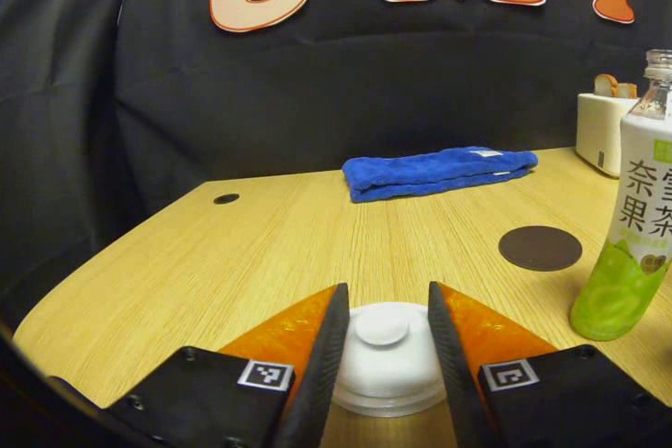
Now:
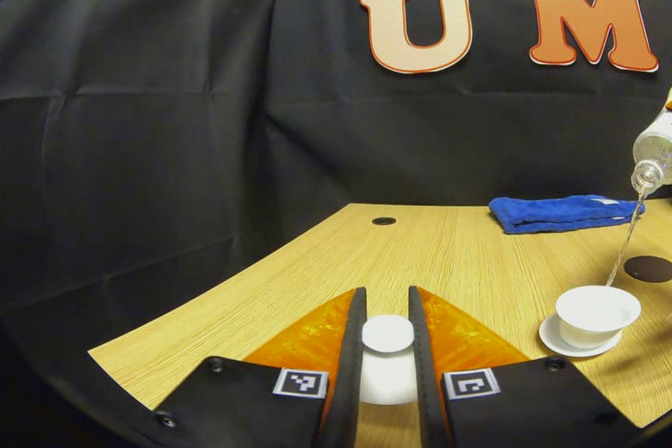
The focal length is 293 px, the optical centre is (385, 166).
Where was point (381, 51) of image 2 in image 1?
[219, 13]
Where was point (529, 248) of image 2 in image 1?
[374, 220]
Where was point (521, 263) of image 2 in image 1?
[355, 242]
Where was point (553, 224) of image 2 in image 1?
[411, 186]
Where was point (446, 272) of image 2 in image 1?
[256, 260]
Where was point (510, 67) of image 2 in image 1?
[360, 10]
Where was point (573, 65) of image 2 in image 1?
[434, 0]
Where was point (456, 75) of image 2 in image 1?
[296, 26]
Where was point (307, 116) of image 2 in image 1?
[153, 94]
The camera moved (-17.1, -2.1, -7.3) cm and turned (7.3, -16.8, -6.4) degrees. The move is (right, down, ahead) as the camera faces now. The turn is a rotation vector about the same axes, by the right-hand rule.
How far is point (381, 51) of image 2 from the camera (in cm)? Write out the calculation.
Same point in image 1: (219, 13)
Lens distortion: too large to triangulate
Depth by eye ≈ 75.9 cm
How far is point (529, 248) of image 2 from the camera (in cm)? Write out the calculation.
Same point in image 1: (374, 220)
Lens distortion: too large to triangulate
Depth by eye ≈ 47.0 cm
